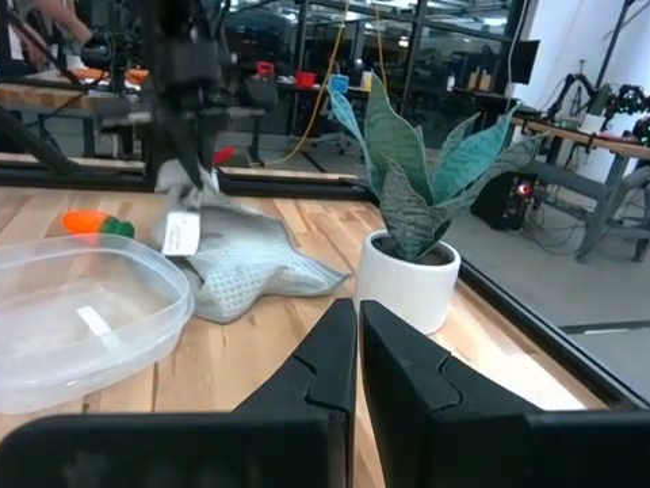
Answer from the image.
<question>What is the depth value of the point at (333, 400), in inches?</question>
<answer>The camera is 2.4in from the point at (333, 400).</answer>
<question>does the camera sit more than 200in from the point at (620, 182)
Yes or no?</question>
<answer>no</answer>
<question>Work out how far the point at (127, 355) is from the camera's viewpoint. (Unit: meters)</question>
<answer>Depth: 0.292m.</answer>
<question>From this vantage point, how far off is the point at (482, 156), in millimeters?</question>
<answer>I'd estimate 416mm.</answer>
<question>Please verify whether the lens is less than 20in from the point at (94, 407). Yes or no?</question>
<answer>yes</answer>
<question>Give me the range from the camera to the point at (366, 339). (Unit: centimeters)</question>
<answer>Depth: 8.9cm.</answer>
